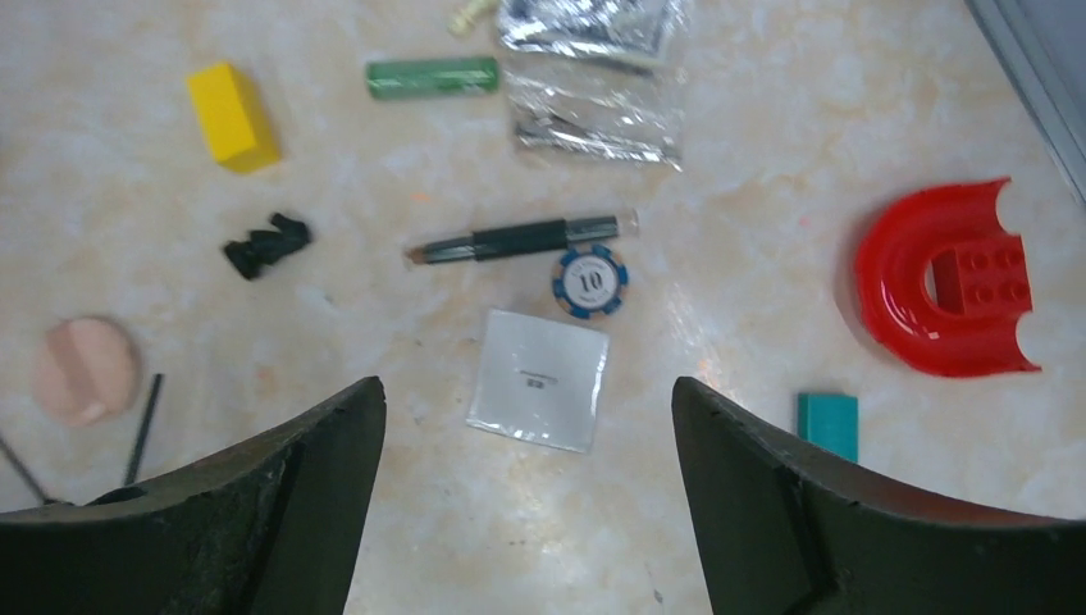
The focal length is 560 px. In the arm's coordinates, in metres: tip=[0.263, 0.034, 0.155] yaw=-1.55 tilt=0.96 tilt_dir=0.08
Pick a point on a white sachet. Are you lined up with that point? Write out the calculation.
White sachet: at (538, 378)
Going straight down, the gripper lands at: (552, 377)
Offset right in the picture ≈ -0.007 m
Offset up in the picture ≈ -0.001 m
Picture right, in the arm's axes = (cos(yaw), sin(yaw)) = (cos(-1.55), sin(-1.55)) = (0.021, -1.000)
Picture up, in the arm's axes = (-sin(yaw), cos(yaw)) = (1.000, 0.021)
Move = offset right × picture right + offset up × picture up = -0.007 × (0.021, -1.000) + (-0.001) × (1.000, 0.021) = (-0.001, 0.007) m
Target = tip + move = (0.263, 0.034) + (-0.001, 0.007) = (0.262, 0.041) m
Length of the move = √((-0.001)² + 0.007²) = 0.007 m
Lined up (within 0.02 m)? 0.007 < 0.02, so yes
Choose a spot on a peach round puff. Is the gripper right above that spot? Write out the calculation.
Peach round puff: at (86, 370)
Going straight down, the gripper lands at: (552, 377)
Offset right in the picture ≈ -0.256 m
Offset up in the picture ≈ 0.000 m
Picture right, in the arm's axes = (cos(yaw), sin(yaw)) = (cos(-1.55), sin(-1.55)) = (0.021, -1.000)
Picture up, in the arm's axes = (-sin(yaw), cos(yaw)) = (1.000, 0.021)
Move = offset right × picture right + offset up × picture up = -0.256 × (0.021, -1.000) + 0.000 × (1.000, 0.021) = (-0.005, 0.256) m
Target = tip + move = (0.263, 0.034) + (-0.005, 0.256) = (0.258, 0.290) m
Length of the move = √((-0.005)² + 0.256²) = 0.256 m
Lined up (within 0.02 m)? 0.256 ≥ 0.02, so no
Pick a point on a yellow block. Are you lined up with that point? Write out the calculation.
Yellow block: at (232, 115)
Going straight down, the gripper lands at: (552, 377)
Offset right in the picture ≈ -0.168 m
Offset up in the picture ≈ 0.134 m
Picture right, in the arm's axes = (cos(yaw), sin(yaw)) = (cos(-1.55), sin(-1.55)) = (0.021, -1.000)
Picture up, in the arm's axes = (-sin(yaw), cos(yaw)) = (1.000, 0.021)
Move = offset right × picture right + offset up × picture up = -0.168 × (0.021, -1.000) + 0.134 × (1.000, 0.021) = (0.130, 0.171) m
Target = tip + move = (0.263, 0.034) + (0.130, 0.171) = (0.393, 0.205) m
Length of the move = √(0.130² + 0.171²) = 0.215 m
Lined up (within 0.02 m)? 0.215 ≥ 0.02, so no
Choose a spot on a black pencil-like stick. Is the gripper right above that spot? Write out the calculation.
Black pencil-like stick: at (525, 237)
Going straight down, the gripper lands at: (552, 377)
Offset right in the picture ≈ -0.017 m
Offset up in the picture ≈ 0.070 m
Picture right, in the arm's axes = (cos(yaw), sin(yaw)) = (cos(-1.55), sin(-1.55)) = (0.021, -1.000)
Picture up, in the arm's axes = (-sin(yaw), cos(yaw)) = (1.000, 0.021)
Move = offset right × picture right + offset up × picture up = -0.017 × (0.021, -1.000) + 0.070 × (1.000, 0.021) = (0.070, 0.018) m
Target = tip + move = (0.263, 0.034) + (0.070, 0.018) = (0.333, 0.052) m
Length of the move = √(0.070² + 0.018²) = 0.072 m
Lined up (within 0.02 m)? 0.072 ≥ 0.02, so no
